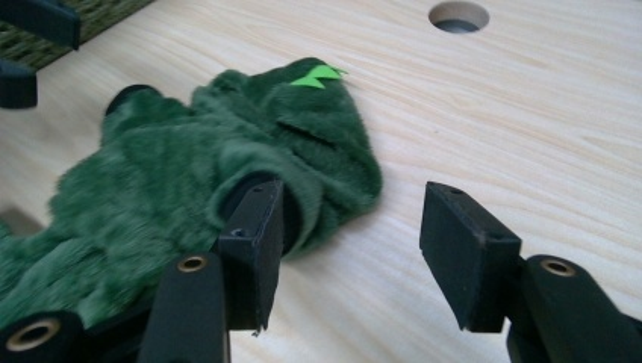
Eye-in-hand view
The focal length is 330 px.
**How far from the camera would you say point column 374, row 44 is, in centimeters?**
That's 27.2 centimeters.

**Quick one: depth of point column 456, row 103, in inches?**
Looks like 9.0 inches.

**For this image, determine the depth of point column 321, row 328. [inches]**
Close to 6.3 inches.

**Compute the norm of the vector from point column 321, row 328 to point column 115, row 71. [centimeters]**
Best guess: 27.8 centimeters.

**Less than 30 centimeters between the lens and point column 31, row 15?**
yes

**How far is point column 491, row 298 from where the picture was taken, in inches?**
I'd estimate 2.9 inches.

